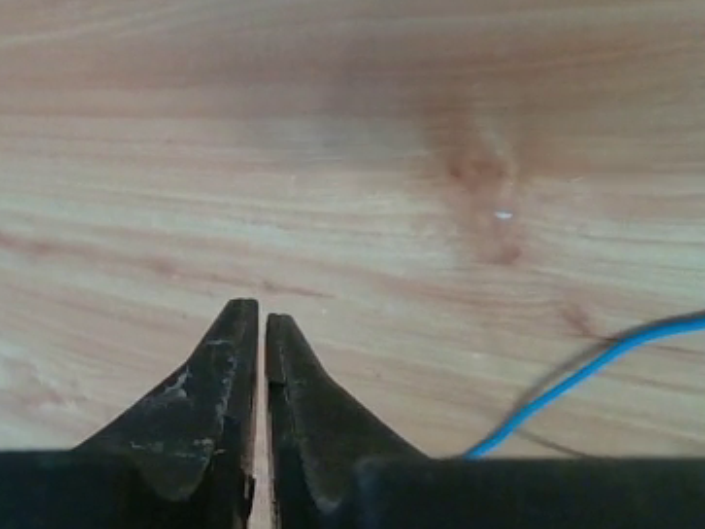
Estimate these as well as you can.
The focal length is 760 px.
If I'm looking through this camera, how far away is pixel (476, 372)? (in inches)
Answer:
Estimated at 7.0 inches.
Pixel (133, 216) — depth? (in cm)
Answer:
The depth is 20.5 centimeters.
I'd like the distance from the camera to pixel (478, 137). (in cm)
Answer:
Pixel (478, 137) sits about 14.0 centimeters away.
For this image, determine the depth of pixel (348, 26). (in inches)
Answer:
Depth: 5.4 inches.
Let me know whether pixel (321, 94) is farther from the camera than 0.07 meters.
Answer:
yes
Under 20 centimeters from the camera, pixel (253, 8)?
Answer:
yes
